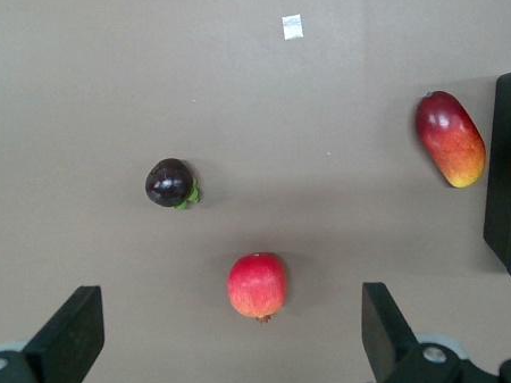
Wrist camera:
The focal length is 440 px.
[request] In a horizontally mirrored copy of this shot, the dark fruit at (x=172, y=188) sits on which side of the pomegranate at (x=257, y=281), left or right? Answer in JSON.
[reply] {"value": "right"}
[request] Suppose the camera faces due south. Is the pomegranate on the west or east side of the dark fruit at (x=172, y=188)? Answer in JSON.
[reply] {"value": "west"}
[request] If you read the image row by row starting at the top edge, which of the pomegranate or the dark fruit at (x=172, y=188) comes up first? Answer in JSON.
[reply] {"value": "the dark fruit"}
